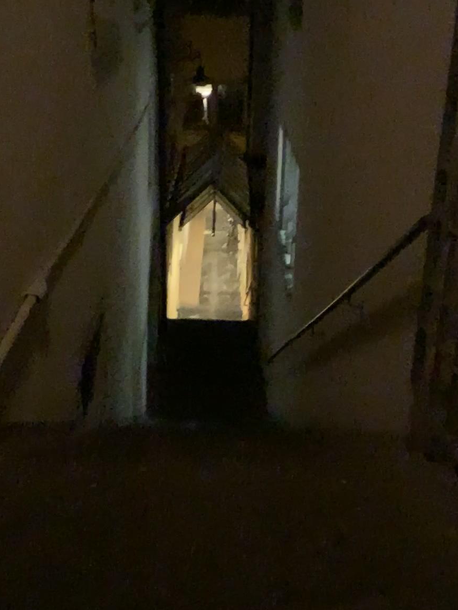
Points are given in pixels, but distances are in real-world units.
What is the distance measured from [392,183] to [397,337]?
0.75 m

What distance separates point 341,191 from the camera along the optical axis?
4.51 meters

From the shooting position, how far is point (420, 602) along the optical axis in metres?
1.93

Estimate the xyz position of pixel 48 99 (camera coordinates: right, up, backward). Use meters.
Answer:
(-0.87, 0.99, -4.02)

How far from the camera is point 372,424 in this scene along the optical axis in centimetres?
415

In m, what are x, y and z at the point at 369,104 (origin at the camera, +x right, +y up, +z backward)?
(0.71, 1.02, -4.23)

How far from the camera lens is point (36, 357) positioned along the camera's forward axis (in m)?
4.07

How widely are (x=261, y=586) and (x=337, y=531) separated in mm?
287

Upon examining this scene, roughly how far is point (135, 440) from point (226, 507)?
40 centimetres

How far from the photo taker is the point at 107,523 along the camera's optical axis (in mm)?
2158

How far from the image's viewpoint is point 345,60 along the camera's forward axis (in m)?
4.48

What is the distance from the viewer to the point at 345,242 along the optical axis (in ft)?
14.7

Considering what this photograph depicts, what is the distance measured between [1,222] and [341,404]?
2018 mm

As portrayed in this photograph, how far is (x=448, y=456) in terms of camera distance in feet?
8.48

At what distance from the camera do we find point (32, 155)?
380 cm

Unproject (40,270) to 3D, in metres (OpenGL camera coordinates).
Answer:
(-0.91, 0.17, -4.08)
